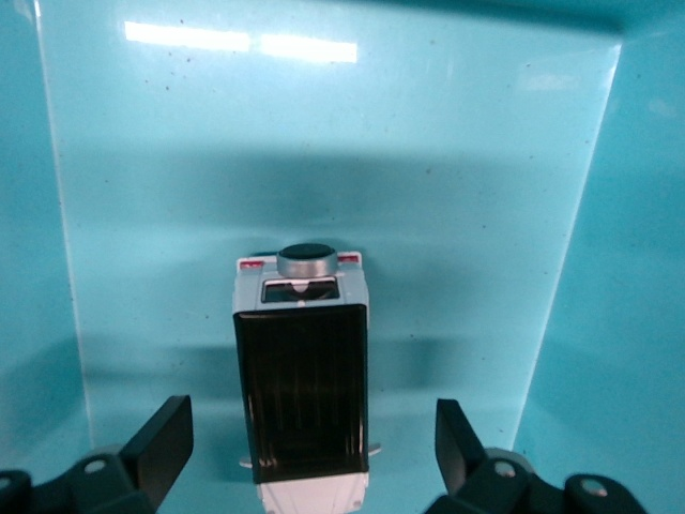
Q: In the direction the gripper is pointing, how far off is the turquoise bin at (321,139)?
A: 0.5 inches
Q: Distance and direction, both horizontal and vertical, from the gripper's aim to the turquoise bin at (321,139)?
A: right by 0.1 inches / up by 4.2 inches
Q: How far away does the white jeep toy at (304,374) sit from the point where this was shot?
A: 5.5 inches
